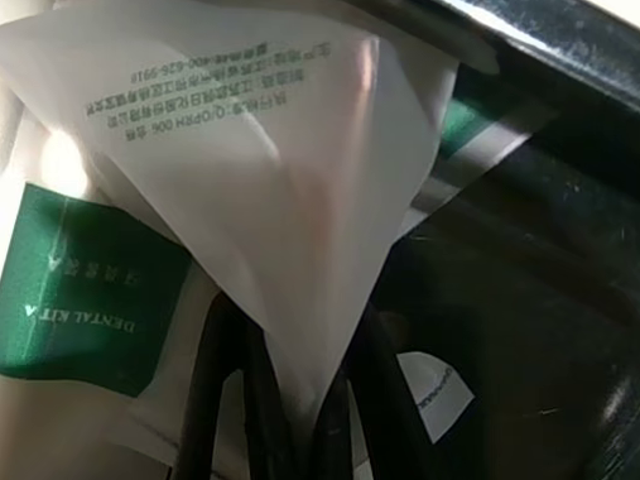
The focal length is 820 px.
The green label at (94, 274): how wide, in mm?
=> about 27mm
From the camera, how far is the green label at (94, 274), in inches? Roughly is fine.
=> about 5in
